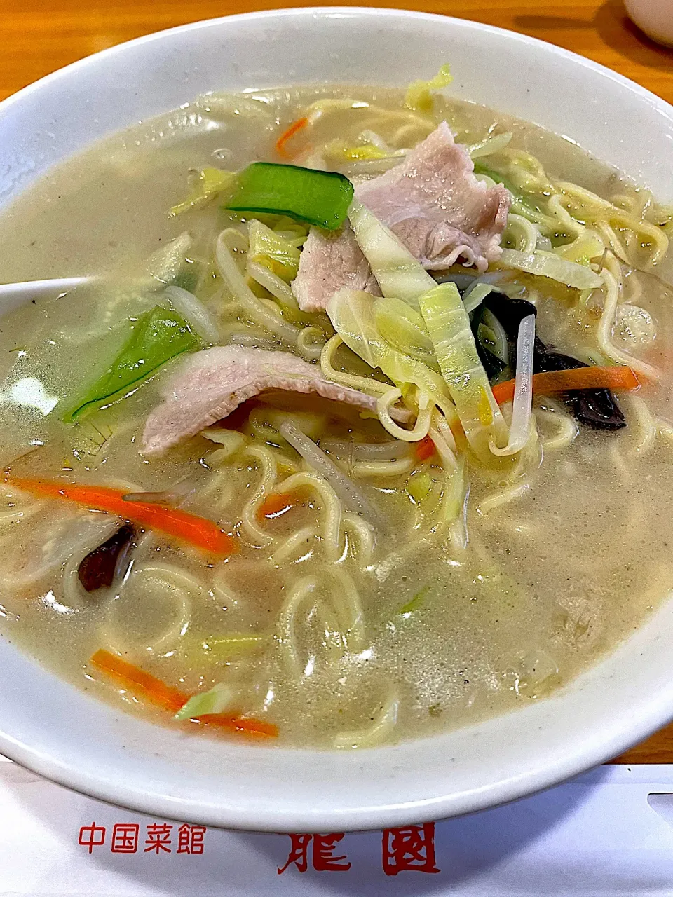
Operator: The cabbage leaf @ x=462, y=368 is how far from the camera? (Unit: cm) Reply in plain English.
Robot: Seen from the camera, the cabbage leaf @ x=462, y=368 lies at a depth of 28.2 cm.
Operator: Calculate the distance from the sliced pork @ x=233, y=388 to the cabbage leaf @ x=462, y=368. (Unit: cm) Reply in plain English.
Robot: The cabbage leaf @ x=462, y=368 lies at a distance from the sliced pork @ x=233, y=388 of about 6.5 cm.
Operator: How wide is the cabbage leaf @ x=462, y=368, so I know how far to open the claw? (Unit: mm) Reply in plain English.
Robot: A grasp on the cabbage leaf @ x=462, y=368 requires a jaw opening of about 11 mm.
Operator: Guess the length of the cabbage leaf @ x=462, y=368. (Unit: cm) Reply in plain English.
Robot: The longest visible dimension of the cabbage leaf @ x=462, y=368 is 5.1 cm.
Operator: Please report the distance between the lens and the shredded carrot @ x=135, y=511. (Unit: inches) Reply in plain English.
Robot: In camera coordinates, the shredded carrot @ x=135, y=511 has a depth of 10.7 in.
